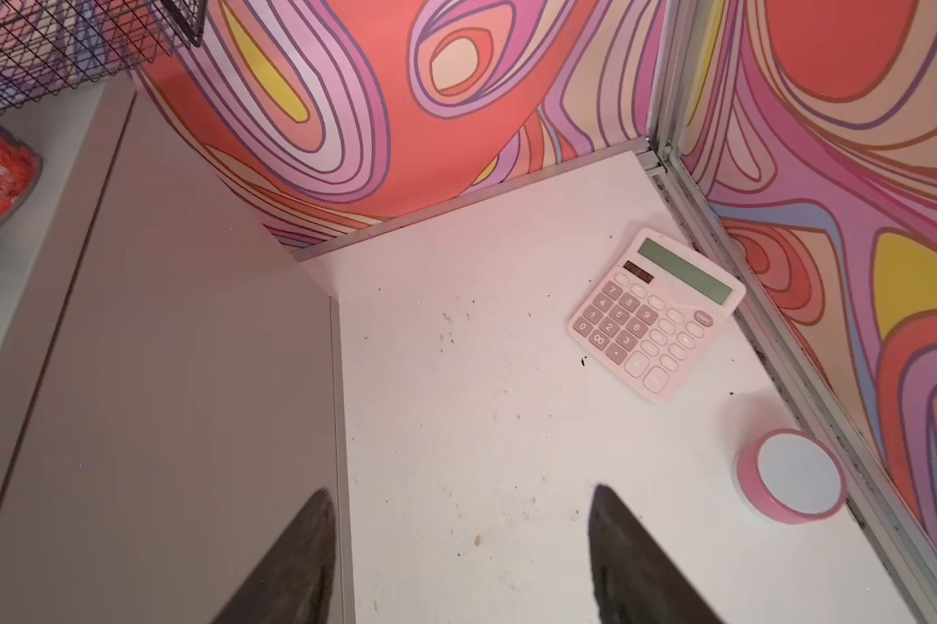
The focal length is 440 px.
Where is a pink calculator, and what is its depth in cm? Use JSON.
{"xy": [645, 324], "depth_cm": 46.0}
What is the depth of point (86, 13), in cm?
40.7
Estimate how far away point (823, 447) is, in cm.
34.3
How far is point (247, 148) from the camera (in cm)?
54.6
